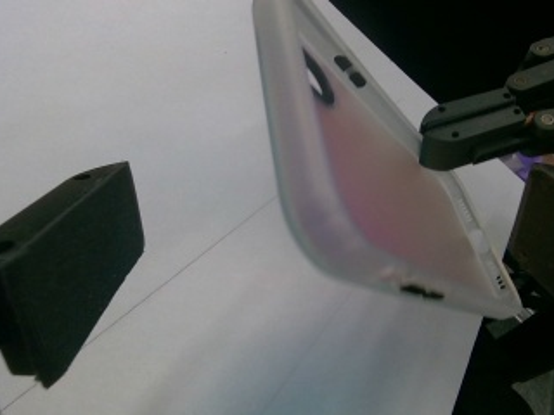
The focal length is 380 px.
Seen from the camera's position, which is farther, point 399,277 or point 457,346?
point 457,346

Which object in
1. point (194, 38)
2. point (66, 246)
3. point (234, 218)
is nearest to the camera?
point (66, 246)

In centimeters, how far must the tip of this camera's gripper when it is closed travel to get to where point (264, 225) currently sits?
17.4

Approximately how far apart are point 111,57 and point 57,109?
70 millimetres

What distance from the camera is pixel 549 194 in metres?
0.075

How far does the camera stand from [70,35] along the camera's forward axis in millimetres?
299

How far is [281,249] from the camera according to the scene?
0.899ft

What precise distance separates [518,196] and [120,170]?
0.524m

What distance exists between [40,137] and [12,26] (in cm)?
10.1

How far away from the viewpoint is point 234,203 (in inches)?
10.95

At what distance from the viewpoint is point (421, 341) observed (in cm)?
28.3

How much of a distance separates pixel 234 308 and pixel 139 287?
0.188ft

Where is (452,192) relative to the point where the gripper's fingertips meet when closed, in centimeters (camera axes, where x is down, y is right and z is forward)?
(-0.3, 7.7, 7.7)

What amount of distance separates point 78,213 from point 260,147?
0.840 feet

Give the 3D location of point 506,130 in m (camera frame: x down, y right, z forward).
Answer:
(-0.032, 0.095, 0.149)

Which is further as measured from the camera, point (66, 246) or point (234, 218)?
point (234, 218)

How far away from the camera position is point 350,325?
26.4cm

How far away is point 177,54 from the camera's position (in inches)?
13.31

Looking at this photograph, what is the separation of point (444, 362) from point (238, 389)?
0.167 meters

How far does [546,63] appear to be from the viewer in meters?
0.160

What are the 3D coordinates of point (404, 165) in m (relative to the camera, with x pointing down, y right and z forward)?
(-0.017, 0.050, 0.143)

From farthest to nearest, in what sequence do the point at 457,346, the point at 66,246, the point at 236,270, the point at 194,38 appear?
the point at 194,38, the point at 457,346, the point at 236,270, the point at 66,246

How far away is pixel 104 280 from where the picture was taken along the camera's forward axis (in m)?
0.078

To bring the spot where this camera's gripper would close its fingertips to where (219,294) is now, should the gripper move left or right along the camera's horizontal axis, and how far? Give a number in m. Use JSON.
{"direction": "left", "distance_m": 0.048}

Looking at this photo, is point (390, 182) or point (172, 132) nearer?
point (390, 182)

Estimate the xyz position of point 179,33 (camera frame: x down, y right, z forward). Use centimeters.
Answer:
(-16.1, -9.0, 35.4)

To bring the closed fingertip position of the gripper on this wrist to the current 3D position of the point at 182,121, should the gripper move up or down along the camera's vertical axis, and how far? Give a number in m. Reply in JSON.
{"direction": "up", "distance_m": 0.062}
